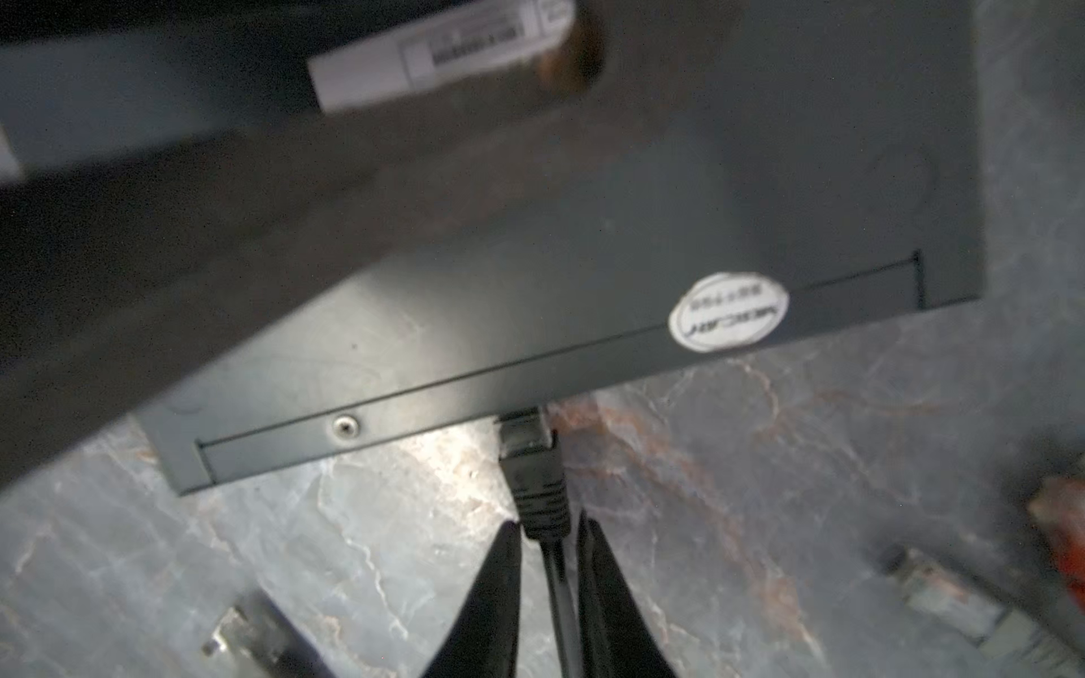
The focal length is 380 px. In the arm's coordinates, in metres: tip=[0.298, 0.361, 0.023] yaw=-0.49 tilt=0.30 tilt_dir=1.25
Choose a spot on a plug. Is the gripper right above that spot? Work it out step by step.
Plug: at (530, 464)
Going straight down, the gripper lands at: (545, 515)
Error right in the picture ≈ -0.002 m
Error up in the picture ≈ 0.025 m
Picture right, in the arm's axes = (cos(yaw), sin(yaw)) = (cos(-0.49), sin(-0.49)) = (0.882, -0.471)
Picture up, in the arm's axes = (-sin(yaw), cos(yaw)) = (0.471, 0.882)
Move = error right · picture right + error up · picture up = -0.002 · (0.882, -0.471) + 0.025 · (0.471, 0.882) = (0.010, 0.023) m
Target = tip + move = (0.298, 0.361) + (0.010, 0.023) = (0.308, 0.384) m
Length of the move = √(0.010² + 0.023²) = 0.025 m
Lined up (within 0.02 m)? 0.025 ≥ 0.02, so no
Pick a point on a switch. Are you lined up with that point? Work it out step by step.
Switch: at (647, 205)
Going straight down, the gripper lands at: (545, 515)
Error right in the picture ≈ 0.019 m
Error up in the picture ≈ 0.073 m
Picture right, in the arm's axes = (cos(yaw), sin(yaw)) = (cos(-0.49), sin(-0.49)) = (0.882, -0.471)
Picture up, in the arm's axes = (-sin(yaw), cos(yaw)) = (0.471, 0.882)
Move = error right · picture right + error up · picture up = 0.019 · (0.882, -0.471) + 0.073 · (0.471, 0.882) = (0.051, 0.055) m
Target = tip + move = (0.298, 0.361) + (0.051, 0.055) = (0.349, 0.416) m
Length of the move = √(0.051² + 0.055²) = 0.075 m
Lined up (within 0.02 m)? 0.075 ≥ 0.02, so no
